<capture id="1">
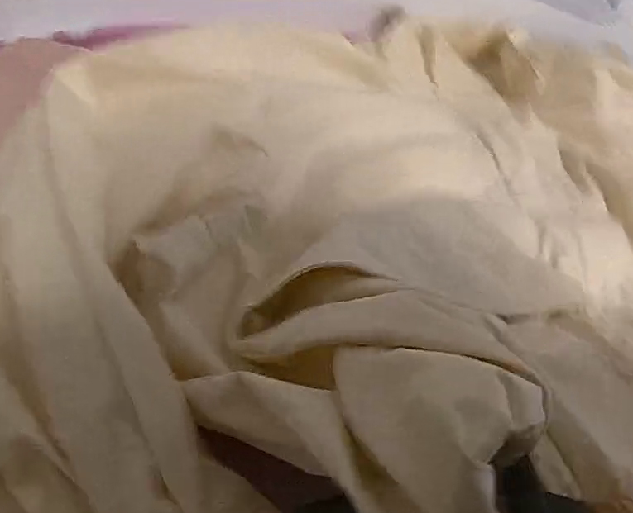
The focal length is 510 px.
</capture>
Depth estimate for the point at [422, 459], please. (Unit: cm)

10.0 cm

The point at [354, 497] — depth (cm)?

9.7 cm

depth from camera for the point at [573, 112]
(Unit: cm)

40.4 cm

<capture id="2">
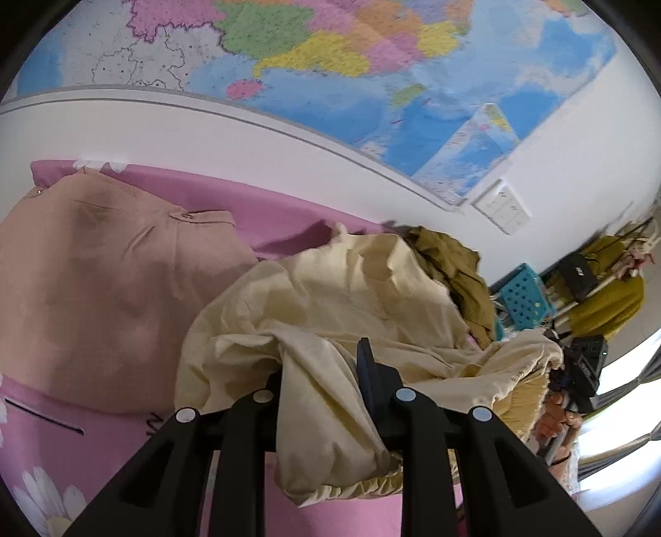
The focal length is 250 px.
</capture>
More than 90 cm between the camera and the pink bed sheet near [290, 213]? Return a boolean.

false

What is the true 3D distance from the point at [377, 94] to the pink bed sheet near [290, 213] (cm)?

21.3 cm

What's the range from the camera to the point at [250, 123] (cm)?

25.4 cm

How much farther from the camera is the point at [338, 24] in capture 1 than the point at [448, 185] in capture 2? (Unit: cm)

7.2 cm

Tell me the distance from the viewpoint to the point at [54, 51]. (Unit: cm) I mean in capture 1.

39.1 cm

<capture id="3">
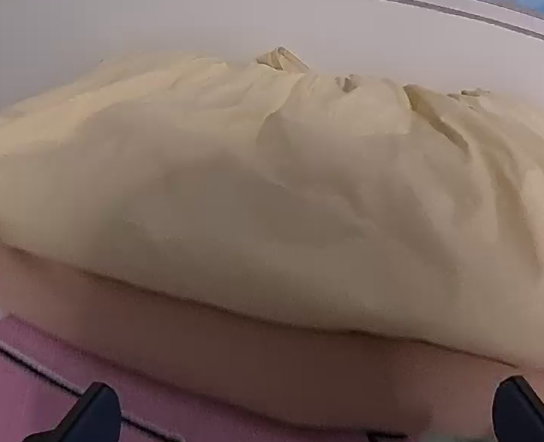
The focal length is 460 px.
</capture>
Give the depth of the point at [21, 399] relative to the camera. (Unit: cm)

17.7 cm

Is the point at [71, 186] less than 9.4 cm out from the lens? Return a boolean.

false

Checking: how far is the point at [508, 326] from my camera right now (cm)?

16.1 cm

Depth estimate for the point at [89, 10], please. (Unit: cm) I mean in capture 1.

41.4 cm

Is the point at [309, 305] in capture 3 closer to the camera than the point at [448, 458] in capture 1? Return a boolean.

false

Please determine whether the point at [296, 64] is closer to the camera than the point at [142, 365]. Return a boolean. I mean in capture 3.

false

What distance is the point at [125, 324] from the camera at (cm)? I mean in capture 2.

16.0 cm

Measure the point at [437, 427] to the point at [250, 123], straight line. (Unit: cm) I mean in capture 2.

32.9 cm

